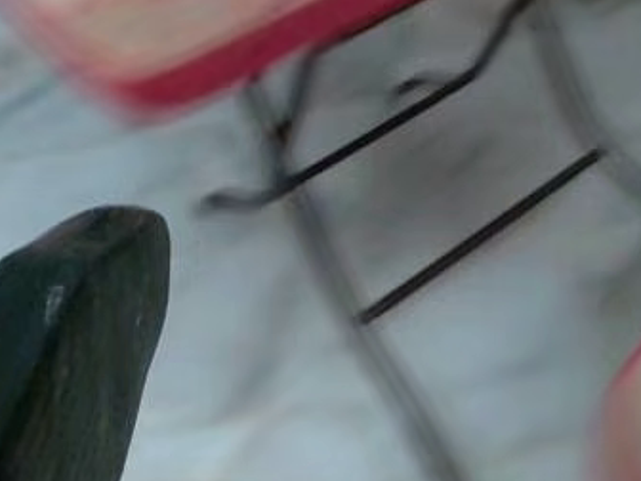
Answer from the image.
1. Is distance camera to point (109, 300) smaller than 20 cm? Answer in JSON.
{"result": true}
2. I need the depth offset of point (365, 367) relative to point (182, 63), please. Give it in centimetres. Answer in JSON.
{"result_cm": 80.2}
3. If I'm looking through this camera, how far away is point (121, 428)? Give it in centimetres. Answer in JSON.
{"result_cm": 9.0}
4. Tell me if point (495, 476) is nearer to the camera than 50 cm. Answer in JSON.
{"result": false}
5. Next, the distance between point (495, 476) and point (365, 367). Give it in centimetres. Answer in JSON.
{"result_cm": 22.2}
